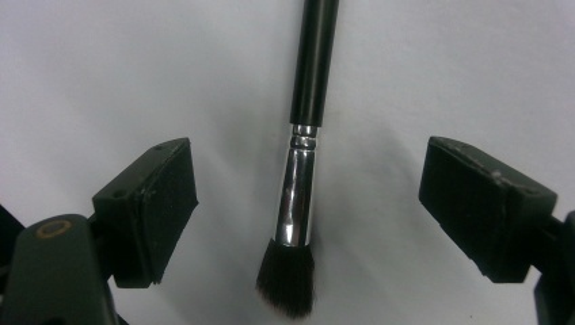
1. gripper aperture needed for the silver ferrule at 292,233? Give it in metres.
roughly 0.011 metres
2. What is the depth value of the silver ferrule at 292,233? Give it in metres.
roughly 0.110 metres
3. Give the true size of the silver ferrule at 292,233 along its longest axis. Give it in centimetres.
roughly 4.5 centimetres
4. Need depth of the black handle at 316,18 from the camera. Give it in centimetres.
roughly 9.7 centimetres
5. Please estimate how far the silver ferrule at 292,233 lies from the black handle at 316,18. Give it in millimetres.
roughly 76 millimetres
